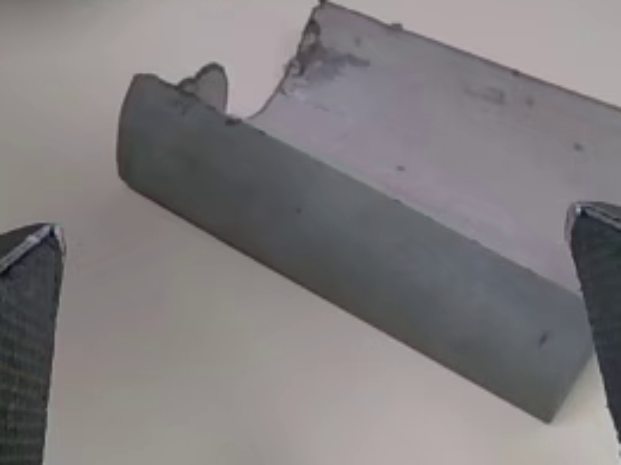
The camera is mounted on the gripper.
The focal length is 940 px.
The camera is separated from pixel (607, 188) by thirty-one centimetres.
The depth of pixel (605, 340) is ten centimetres.
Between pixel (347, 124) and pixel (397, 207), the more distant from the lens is pixel (347, 124).
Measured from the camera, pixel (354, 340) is twenty-six centimetres away.
